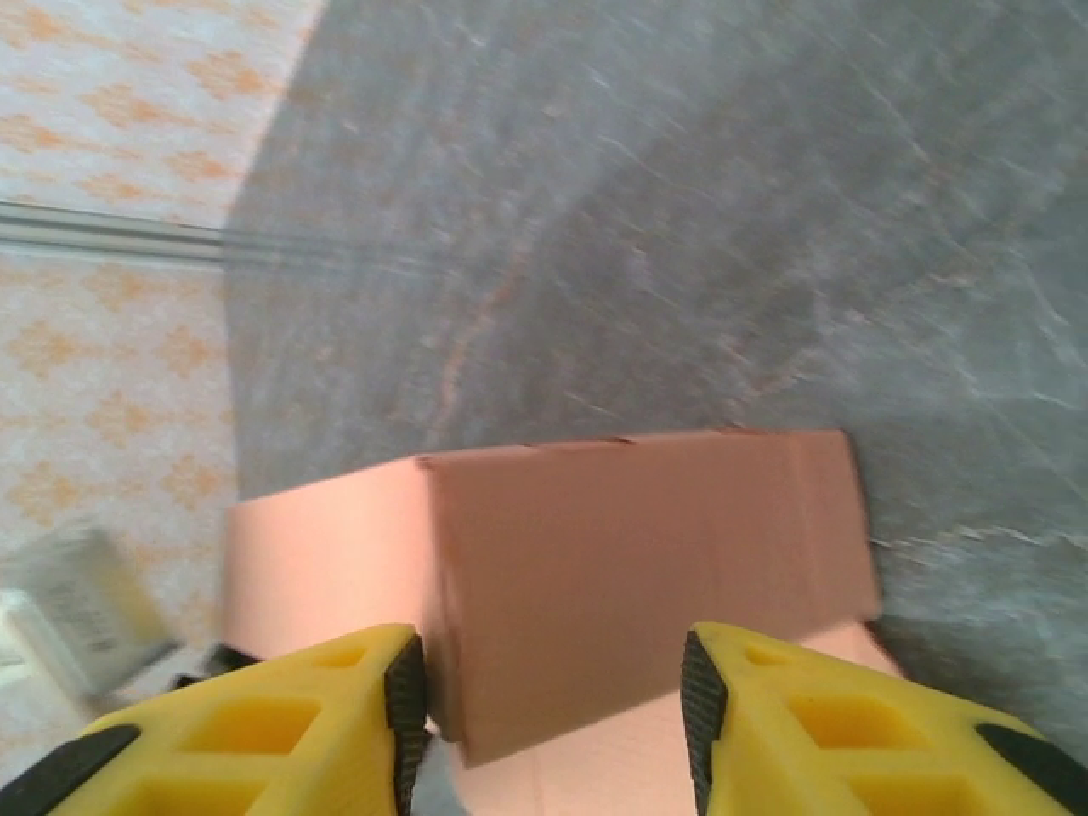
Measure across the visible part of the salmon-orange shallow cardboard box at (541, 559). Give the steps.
Physical size: about 4.1 cm
Edges: (521, 446), (572, 732)
Size in pixels = sqrt((572 - 521)^2 + (732 - 446)^2) = 291 px
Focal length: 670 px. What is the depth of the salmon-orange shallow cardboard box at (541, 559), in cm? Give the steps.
Distance = focal length * physical size / size in pixels = 670 * 4.1 / 291 = 9.4 cm
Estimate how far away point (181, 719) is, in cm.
6.5
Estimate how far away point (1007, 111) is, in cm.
12.2
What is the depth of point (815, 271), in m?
0.154
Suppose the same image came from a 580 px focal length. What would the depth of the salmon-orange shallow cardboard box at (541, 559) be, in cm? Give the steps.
Distance = focal length * physical size / size in pixels = 580 * 4.1 / 291 = 8.2 cm
